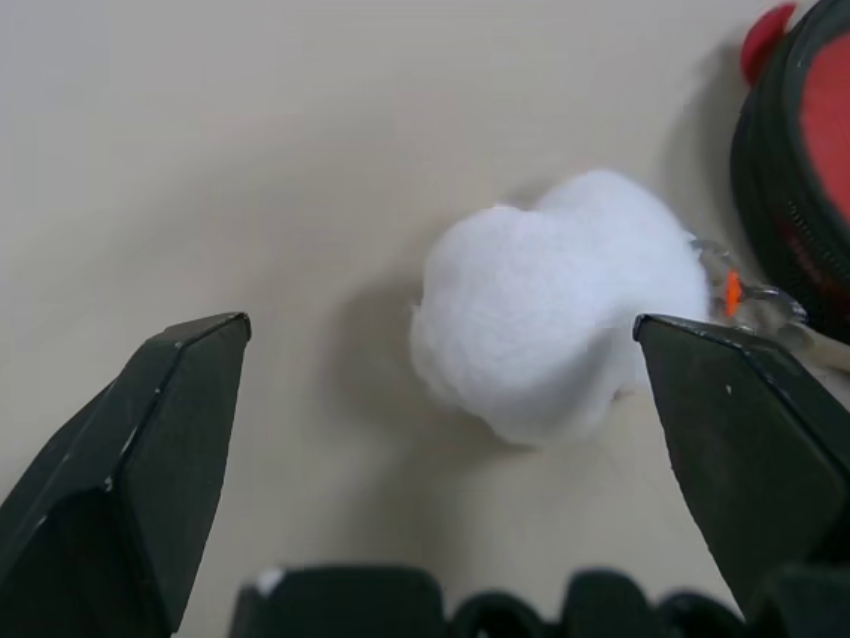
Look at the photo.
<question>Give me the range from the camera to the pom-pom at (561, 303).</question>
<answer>The depth is 10.9 cm.</answer>
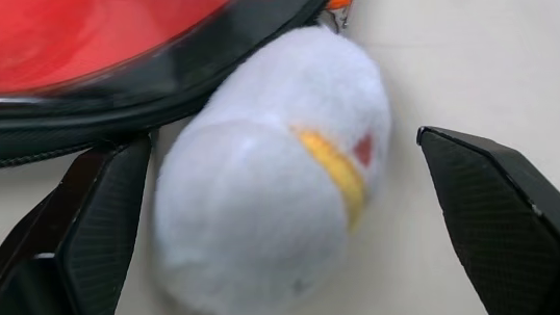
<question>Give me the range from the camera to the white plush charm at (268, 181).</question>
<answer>The depth is 7.4 cm.</answer>
